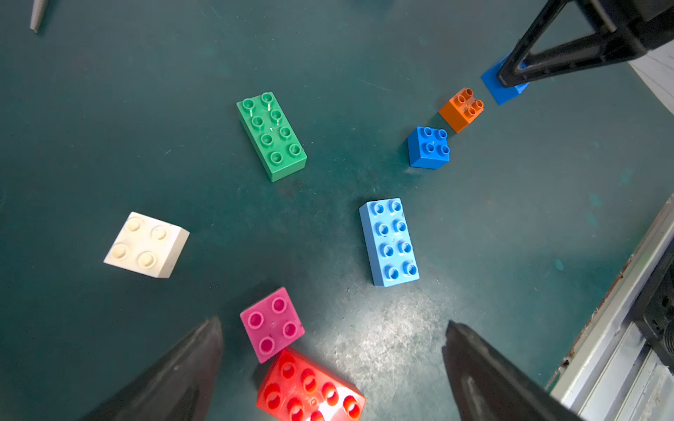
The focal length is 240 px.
How much must you move, and which ways, to put your fingers on the cream brick at (146, 245)? Use a full sentence.
=> Relative to the jaws and in their own frame, the cream brick at (146, 245) is 11.6cm to the left, 0.1cm up and 5.8cm forward.
How much must you move, and which ways, to put your fingers on the green brick at (271, 135)? Use a full sentence.
=> Relative to the jaws and in their own frame, the green brick at (271, 135) is 4.8cm to the left, 5.1cm up and 12.3cm forward.
How much must you move, and which ways, to put your fingers on the red brick at (310, 391)? Use a full sentence.
=> Relative to the jaws and in their own frame, the red brick at (310, 391) is 1.5cm to the left, 6.9cm down and 1.6cm forward.
Say whether the long light blue brick at (390, 241) is less than 5cm from the pincer tips. True or false?
=> false
Sideways move to line up with the pink brick at (271, 325), please. Use a full sentence.
=> Taken left-right from the claw, the pink brick at (271, 325) is located 4.0cm to the left.
how far in front of the tool tip is the pink brick at (271, 325), along the approach
Use a full sentence.
=> Looking down the gripper's axis, the fingertips are behind the pink brick at (271, 325) by 3.9cm.
